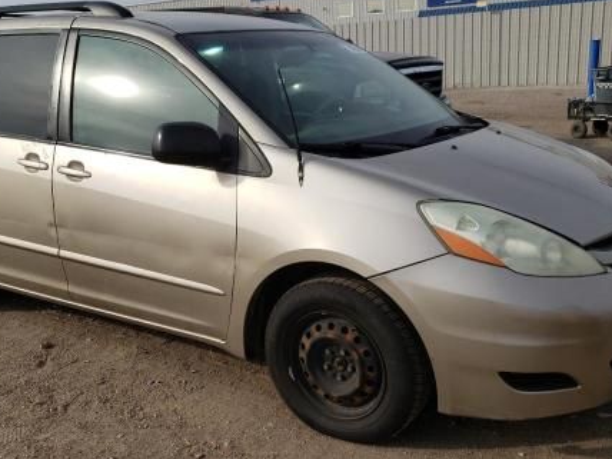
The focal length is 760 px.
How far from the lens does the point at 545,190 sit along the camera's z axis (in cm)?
319

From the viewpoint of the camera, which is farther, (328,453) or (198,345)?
(198,345)

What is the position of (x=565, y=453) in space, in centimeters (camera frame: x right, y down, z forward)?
(102, 89, 307)

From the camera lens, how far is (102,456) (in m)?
3.13

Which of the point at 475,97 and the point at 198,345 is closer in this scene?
the point at 198,345

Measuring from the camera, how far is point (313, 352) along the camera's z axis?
317 cm

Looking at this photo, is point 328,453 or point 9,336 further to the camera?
point 9,336

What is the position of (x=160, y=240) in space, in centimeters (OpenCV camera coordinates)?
(-66, 5, 345)

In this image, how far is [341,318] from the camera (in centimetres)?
306

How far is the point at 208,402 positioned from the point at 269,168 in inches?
47.1

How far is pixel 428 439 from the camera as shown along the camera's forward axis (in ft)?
10.5

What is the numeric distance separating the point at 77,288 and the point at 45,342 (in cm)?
65

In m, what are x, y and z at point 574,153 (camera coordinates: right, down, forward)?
(1.34, -0.38, 3.96)

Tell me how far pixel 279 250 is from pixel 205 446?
904mm

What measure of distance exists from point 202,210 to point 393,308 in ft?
3.10

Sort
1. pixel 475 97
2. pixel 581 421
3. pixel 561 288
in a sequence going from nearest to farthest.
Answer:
1. pixel 561 288
2. pixel 581 421
3. pixel 475 97

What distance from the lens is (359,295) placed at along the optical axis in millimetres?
2959

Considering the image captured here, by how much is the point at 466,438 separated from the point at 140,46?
2304 mm

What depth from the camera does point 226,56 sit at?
3.60 meters

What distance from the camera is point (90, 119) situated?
12.2 ft

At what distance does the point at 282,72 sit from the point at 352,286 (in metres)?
1.28

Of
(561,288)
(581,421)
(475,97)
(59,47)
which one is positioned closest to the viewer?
(561,288)

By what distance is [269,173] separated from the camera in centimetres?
318
